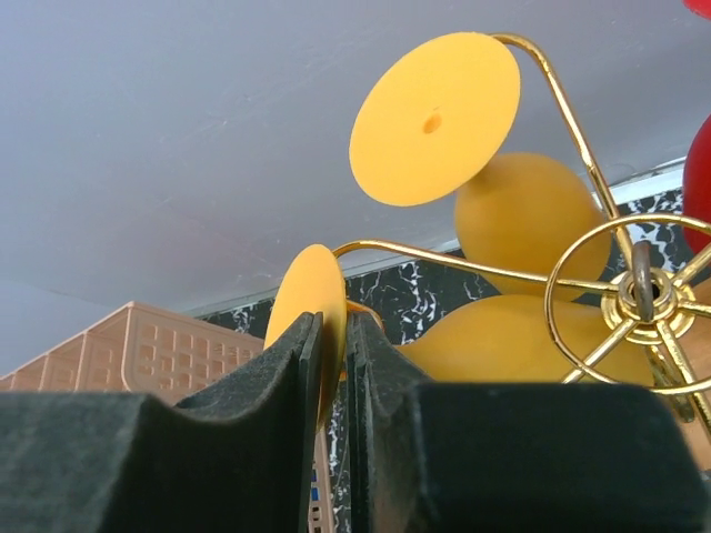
[INFO] camera range gap the surface at (x=357, y=27) over the surface at (x=271, y=506): 0.248 metres
[INFO] Distance (the surface at (x=410, y=372), the surface at (x=199, y=111)): 0.377 metres
[INFO] est. distance the surface at (x=357, y=27) to the surface at (x=643, y=142): 0.297 metres
[INFO] distance the surface at (x=250, y=70) to the surface at (x=271, y=506): 0.355 metres
[INFO] depth to the surface at (x=643, y=142): 0.415 metres
